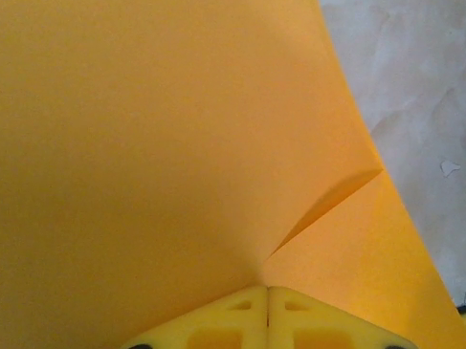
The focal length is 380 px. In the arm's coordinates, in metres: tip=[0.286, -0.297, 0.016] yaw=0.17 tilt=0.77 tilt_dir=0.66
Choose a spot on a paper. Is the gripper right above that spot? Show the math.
Paper: pixel (157, 108)
Where the gripper would land: (261, 302)
Error right in the image ≈ -0.026 m
Error up in the image ≈ 0.047 m
Image right, in the arm's axes = (cos(yaw), sin(yaw)) = (cos(0.17), sin(0.17)) = (0.986, 0.169)
Image up, in the arm's axes = (-sin(yaw), cos(yaw)) = (-0.169, 0.986)
Move = error right × image right + error up × image up = -0.026 × (0.986, 0.169) + 0.047 × (-0.169, 0.986) = (-0.034, 0.042) m
Goal = tip + move = (0.286, -0.297) + (-0.034, 0.042) = (0.252, -0.255) m
Length of the move = √((-0.034)² + 0.042²) = 0.054 m
Lined up (within 0.02 m)? 0.054 ≥ 0.02, so no
